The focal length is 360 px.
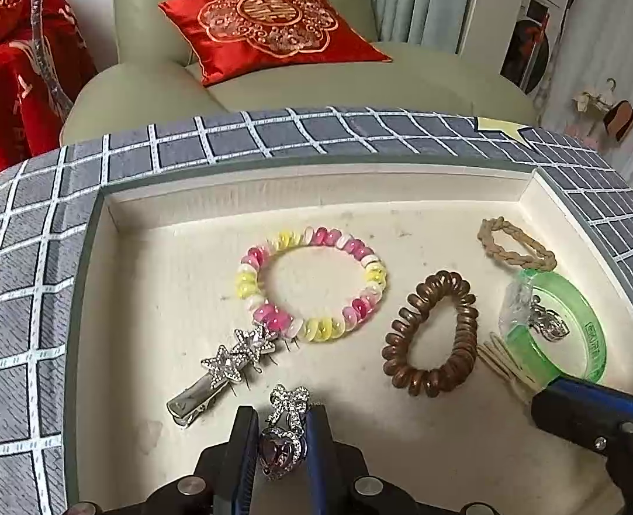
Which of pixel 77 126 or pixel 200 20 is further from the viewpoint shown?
pixel 200 20

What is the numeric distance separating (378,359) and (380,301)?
0.031m

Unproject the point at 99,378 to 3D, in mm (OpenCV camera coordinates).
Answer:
(-81, 43, 111)

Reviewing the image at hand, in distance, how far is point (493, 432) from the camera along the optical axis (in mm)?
127

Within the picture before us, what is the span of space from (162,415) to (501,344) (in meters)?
0.156

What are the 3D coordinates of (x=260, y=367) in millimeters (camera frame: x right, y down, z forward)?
(-22, 43, 135)

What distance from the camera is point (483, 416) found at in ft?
0.430

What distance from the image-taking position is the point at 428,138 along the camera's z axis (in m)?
0.304

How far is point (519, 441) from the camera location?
0.125m

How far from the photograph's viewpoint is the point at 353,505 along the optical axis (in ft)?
0.220

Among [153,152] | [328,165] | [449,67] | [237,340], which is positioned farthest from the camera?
[449,67]

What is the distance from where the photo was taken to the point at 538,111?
1890mm

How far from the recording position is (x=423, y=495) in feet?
0.353

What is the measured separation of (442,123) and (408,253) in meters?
0.216

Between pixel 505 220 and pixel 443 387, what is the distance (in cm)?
15.6

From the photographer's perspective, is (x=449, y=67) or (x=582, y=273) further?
(x=449, y=67)

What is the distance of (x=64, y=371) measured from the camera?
9.2 cm

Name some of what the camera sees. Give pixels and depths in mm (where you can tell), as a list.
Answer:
- tan braided band (517, 242)
- star hair clip (221, 374): 125 mm
- brown spiral hair tie (432, 333)
- cream tray (139, 298): 151 mm
- grey checked cloth (6, 321): 132 mm
- red cushion (274, 23): 658 mm
